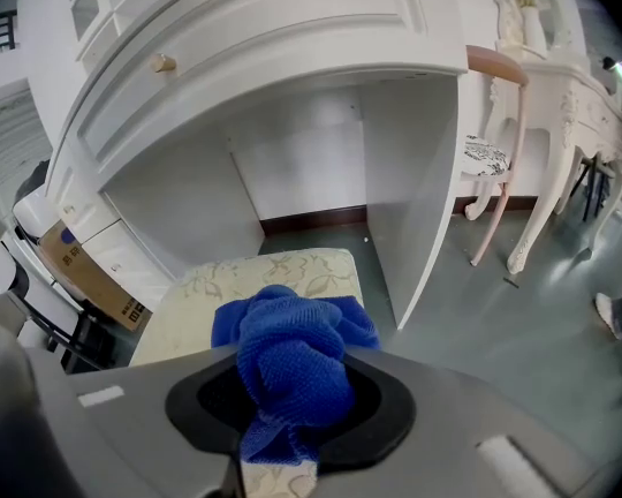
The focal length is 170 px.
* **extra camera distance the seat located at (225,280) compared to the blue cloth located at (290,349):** 4.3 in
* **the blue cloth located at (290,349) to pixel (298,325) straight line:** 0.4 in
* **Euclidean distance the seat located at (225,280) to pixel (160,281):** 15.6 in
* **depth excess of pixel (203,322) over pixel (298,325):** 2.7 in
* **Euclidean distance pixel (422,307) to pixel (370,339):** 22.3 in
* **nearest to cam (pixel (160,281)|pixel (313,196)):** Pixel (160,281)
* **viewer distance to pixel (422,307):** 20.8 in
